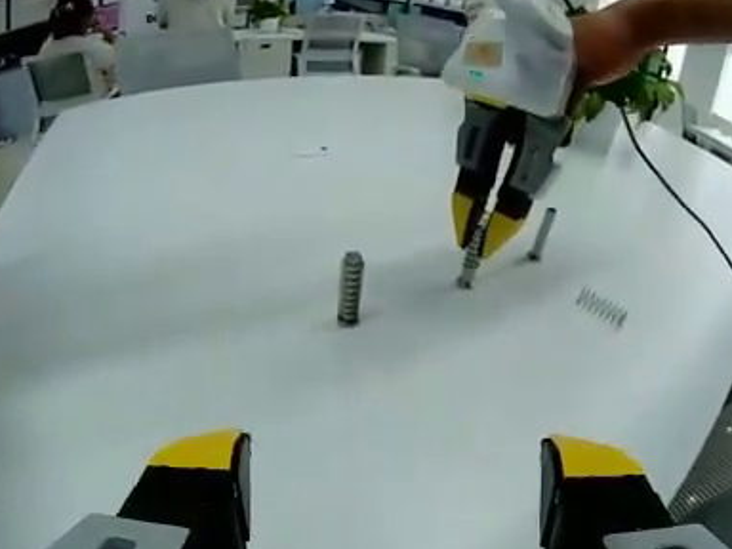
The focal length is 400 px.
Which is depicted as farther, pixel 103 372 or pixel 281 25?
pixel 281 25

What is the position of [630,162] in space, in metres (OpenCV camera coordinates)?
(0.642, -0.271, 0.805)

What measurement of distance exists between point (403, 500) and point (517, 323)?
0.181m

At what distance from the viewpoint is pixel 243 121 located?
685 mm

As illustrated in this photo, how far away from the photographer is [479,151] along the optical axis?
290 mm

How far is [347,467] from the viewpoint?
20.7 centimetres

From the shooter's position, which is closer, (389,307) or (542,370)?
(542,370)

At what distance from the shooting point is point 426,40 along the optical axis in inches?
107.22

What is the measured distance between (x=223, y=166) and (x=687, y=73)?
5988mm

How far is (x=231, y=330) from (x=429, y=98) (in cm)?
91.2

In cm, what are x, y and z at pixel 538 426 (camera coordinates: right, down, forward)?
(11.1, 10.2, 23.5)

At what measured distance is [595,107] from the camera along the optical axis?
2.428 feet

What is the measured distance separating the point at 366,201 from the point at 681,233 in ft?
1.697

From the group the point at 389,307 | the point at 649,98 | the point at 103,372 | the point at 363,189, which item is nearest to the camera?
the point at 103,372

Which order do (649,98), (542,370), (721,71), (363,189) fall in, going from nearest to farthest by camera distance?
(542,370) < (363,189) < (649,98) < (721,71)

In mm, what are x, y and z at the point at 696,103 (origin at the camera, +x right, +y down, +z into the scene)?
(4334, -2245, 3628)

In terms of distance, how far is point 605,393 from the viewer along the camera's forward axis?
25.6 cm

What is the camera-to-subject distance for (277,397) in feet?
0.794

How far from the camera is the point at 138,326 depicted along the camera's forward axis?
0.272 m

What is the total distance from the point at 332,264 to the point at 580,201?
417 mm

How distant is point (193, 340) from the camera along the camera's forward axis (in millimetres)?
270

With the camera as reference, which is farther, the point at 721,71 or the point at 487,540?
the point at 721,71

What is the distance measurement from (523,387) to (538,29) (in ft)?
0.761
